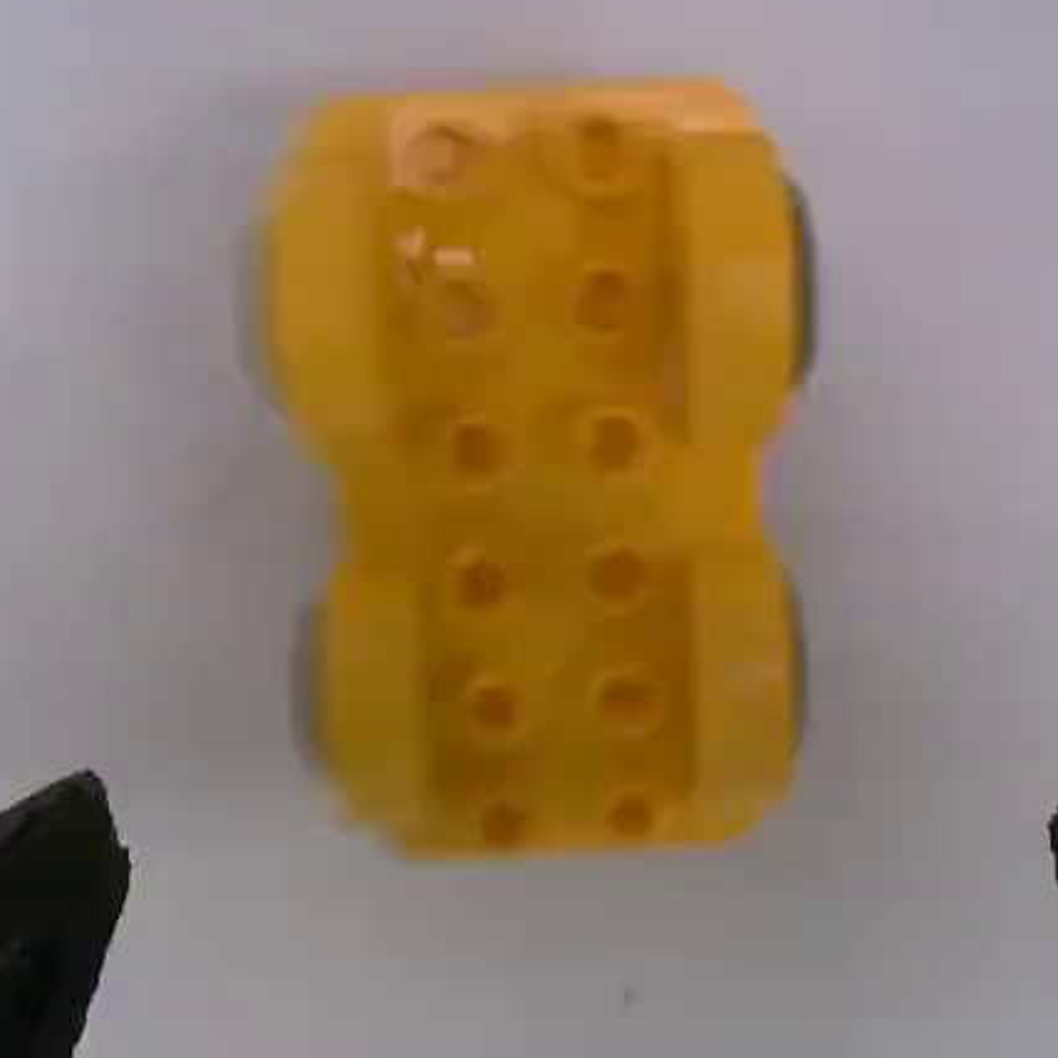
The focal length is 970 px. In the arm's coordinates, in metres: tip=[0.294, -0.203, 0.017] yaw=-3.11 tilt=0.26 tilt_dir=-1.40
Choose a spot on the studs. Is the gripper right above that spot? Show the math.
Studs: pixel (615, 576)
Going straight down, the gripper lands at: (598, 712)
Offset right in the image ≈ 0.003 m
Offset up in the image ≈ 0.018 m
Image right, in the arm's axes = (cos(yaw), sin(yaw)) = (cos(-3.11), sin(-3.11)) = (-1.000, -0.032)
Image up, in the arm's axes = (-sin(yaw), cos(yaw)) = (0.032, -1.000)
Move = offset right × image right + offset up × image up = 0.003 × (-1.000, -0.032) + 0.018 × (0.032, -1.000) = (-0.002, -0.018) m
Target = tip + move = (0.294, -0.203) + (-0.002, -0.018) = (0.292, -0.221) m
Length of the move = √((-0.002)² + (-0.018)²) = 0.018 m
Lined up (within 0.02 m)? 0.018 < 0.02, so yes
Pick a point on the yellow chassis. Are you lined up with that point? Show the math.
Yellow chassis: pixel (543, 491)
Going straight down, the gripper lands at: (598, 712)
Offset right in the image ≈ -0.006 m
Offset up in the image ≈ 0.028 m
Image right, in the arm's axes = (cos(yaw), sin(yaw)) = (cos(-3.11), sin(-3.11)) = (-1.000, -0.032)
Image up, in the arm's axes = (-sin(yaw), cos(yaw)) = (0.032, -1.000)
Move = offset right × image right + offset up × image up = -0.006 × (-1.000, -0.032) + 0.028 × (0.032, -1.000) = (0.007, -0.028) m
Target = tip + move = (0.294, -0.203) + (0.007, -0.028) = (0.301, -0.231) m
Length of the move = √(0.007² + (-0.028)²) = 0.029 m
Lined up (within 0.02 m)? 0.029 ≥ 0.02, so no
